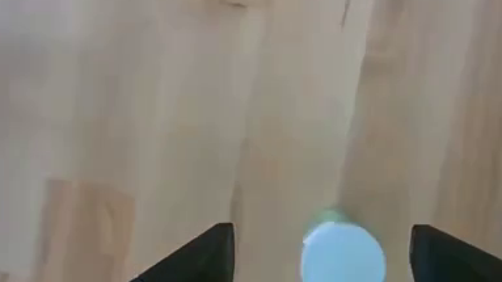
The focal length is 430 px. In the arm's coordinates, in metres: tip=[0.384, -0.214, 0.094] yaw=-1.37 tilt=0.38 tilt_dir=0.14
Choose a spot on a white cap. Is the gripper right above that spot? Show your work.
White cap: at (341, 265)
Spot straight below the gripper: (316, 231)
Offset right in the image: about 0.008 m
Offset up in the image: about -0.011 m
Image right, in the arm's axes = (cos(yaw), sin(yaw)) = (cos(-1.37), sin(-1.37)) = (0.199, -0.980)
Image up, in the arm's axes = (-sin(yaw), cos(yaw)) = (0.980, 0.199)
Move = offset right * image right + offset up * image up = 0.008 * (0.199, -0.980) + (-0.011) * (0.980, 0.199) = (-0.009, -0.010) m
Target = tip + move = (0.384, -0.214) + (-0.009, -0.010) = (0.375, -0.224) m
Length of the move = sqrt((-0.009)^2 + (-0.010)^2) = 0.013 m
Lined up (within 0.02 m)? 0.013 < 0.02, so yes
